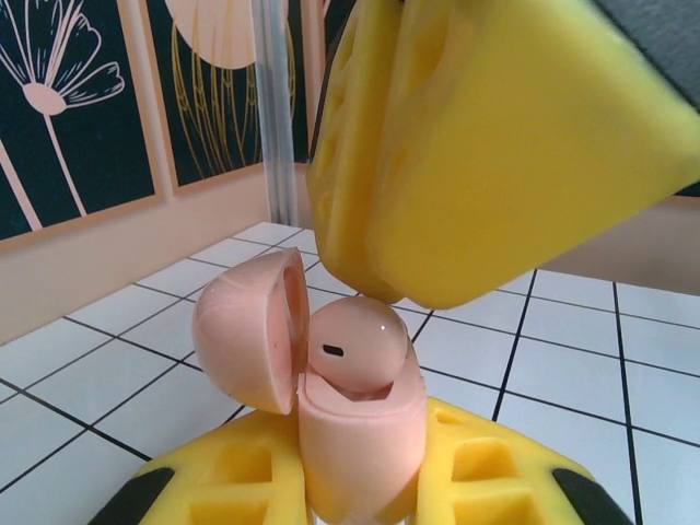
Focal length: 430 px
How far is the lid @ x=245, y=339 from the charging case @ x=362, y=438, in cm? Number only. 2.1
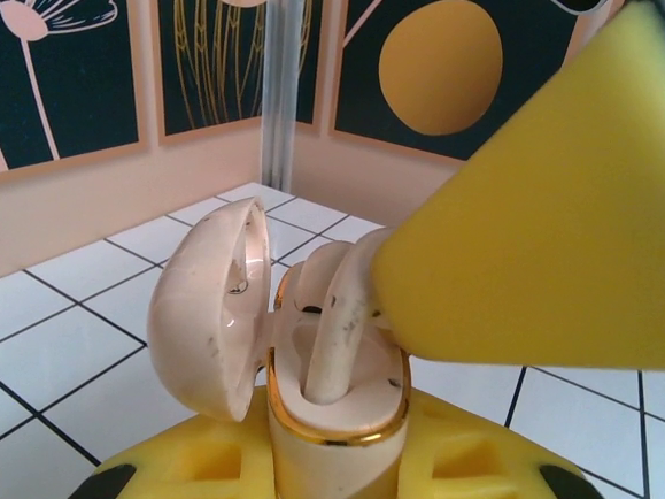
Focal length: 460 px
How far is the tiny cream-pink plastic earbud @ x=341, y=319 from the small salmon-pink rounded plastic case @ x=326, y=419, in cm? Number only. 1.4
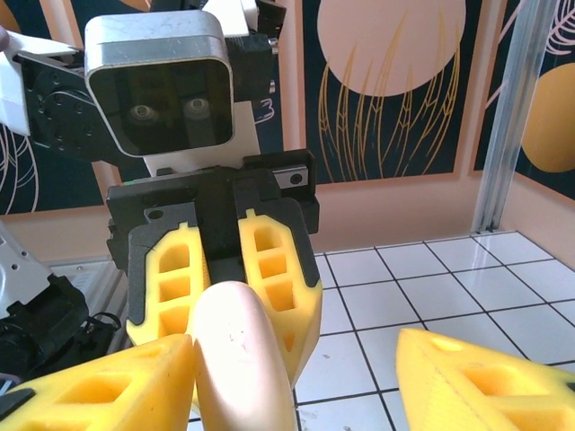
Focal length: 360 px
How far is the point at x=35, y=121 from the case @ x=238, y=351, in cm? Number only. 21.9
